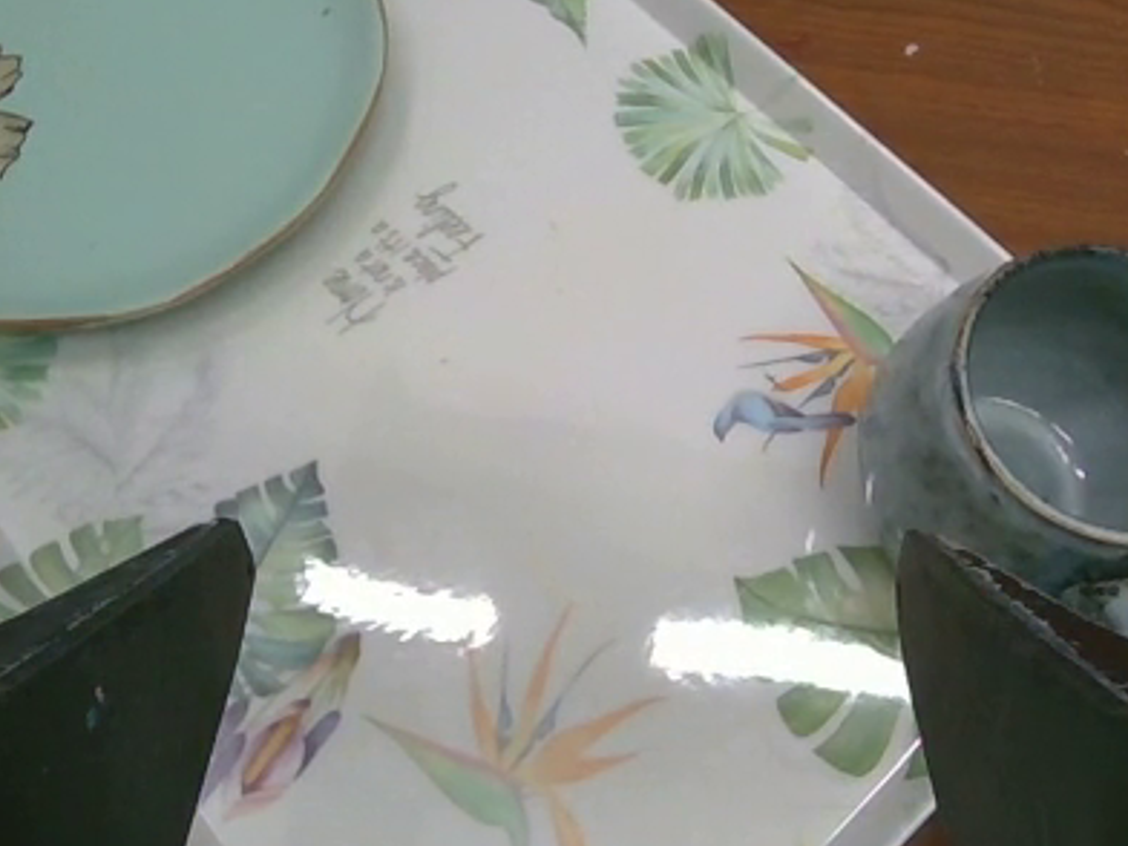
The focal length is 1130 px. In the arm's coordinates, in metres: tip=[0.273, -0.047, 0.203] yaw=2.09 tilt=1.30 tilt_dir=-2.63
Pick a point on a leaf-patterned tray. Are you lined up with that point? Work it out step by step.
Leaf-patterned tray: at (565, 746)
Spot straight below the gripper: (586, 752)
Offset right in the image ~ -0.006 m
Offset up in the image ~ 0.002 m
Image right, in the arm's axes = (cos(yaw), sin(yaw)) = (cos(2.09), sin(2.09)) = (-0.496, 0.868)
Image up, in the arm's axes = (-sin(yaw), cos(yaw)) = (-0.868, -0.496)
Move = offset right * image right + offset up * image up = -0.006 * (-0.496, 0.868) + 0.002 * (-0.868, -0.496) = (0.001, -0.006) m
New position = tip + move = (0.273, -0.047) + (0.001, -0.006) = (0.274, -0.053) m
Distance to move = sqrt(0.001**2 + (-0.006)**2) = 0.006 m
Lined up (within 0.02 m)? 0.006 < 0.02, so yes
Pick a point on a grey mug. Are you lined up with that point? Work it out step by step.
Grey mug: at (1069, 421)
Spot straight below the gripper: (586, 752)
Offset right in the image ~ 0.148 m
Offset up in the image ~ 0.095 m
Image right, in the arm's axes = (cos(yaw), sin(yaw)) = (cos(2.09), sin(2.09)) = (-0.496, 0.868)
Image up, in the arm's axes = (-sin(yaw), cos(yaw)) = (-0.868, -0.496)
Move = offset right * image right + offset up * image up = 0.148 * (-0.496, 0.868) + 0.095 * (-0.868, -0.496) = (-0.156, 0.081) m
New position = tip + move = (0.273, -0.047) + (-0.156, 0.081) = (0.117, 0.034) m
Distance to move = sqrt((-0.156)**2 + 0.081**2) = 0.176 m
Lined up (within 0.02 m)? 0.176 >= 0.02, so no
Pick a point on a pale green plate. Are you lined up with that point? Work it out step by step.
Pale green plate: at (105, 79)
Spot straight below the gripper: (586, 752)
Offset right in the image ~ -0.173 m
Offset up in the image ~ 0.226 m
Image right, in the arm's axes = (cos(yaw), sin(yaw)) = (cos(2.09), sin(2.09)) = (-0.496, 0.868)
Image up, in the arm's axes = (-sin(yaw), cos(yaw)) = (-0.868, -0.496)
Move = offset right * image right + offset up * image up = -0.173 * (-0.496, 0.868) + 0.226 * (-0.868, -0.496) = (-0.110, -0.262) m
New position = tip + move = (0.273, -0.047) + (-0.110, -0.262) = (0.163, -0.309) m
Distance to move = sqrt((-0.110)**2 + (-0.262)**2) = 0.284 m
Lined up (within 0.02 m)? 0.284 >= 0.02, so no
